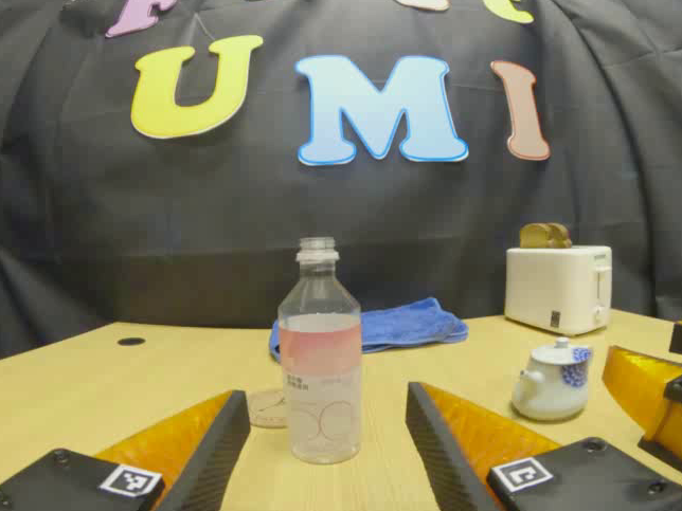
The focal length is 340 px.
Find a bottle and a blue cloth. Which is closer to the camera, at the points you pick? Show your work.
Bottle: at (319, 309), depth ≈ 22.9 cm
Blue cloth: at (413, 325), depth ≈ 59.1 cm
Depths: 22.9 < 59.1
Closer: bottle
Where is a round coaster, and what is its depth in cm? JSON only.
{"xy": [267, 406], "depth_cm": 34.2}
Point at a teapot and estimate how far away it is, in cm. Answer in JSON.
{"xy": [550, 388], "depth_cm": 23.9}
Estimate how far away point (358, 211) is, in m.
0.703
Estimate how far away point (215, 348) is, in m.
0.574
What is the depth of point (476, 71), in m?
0.713
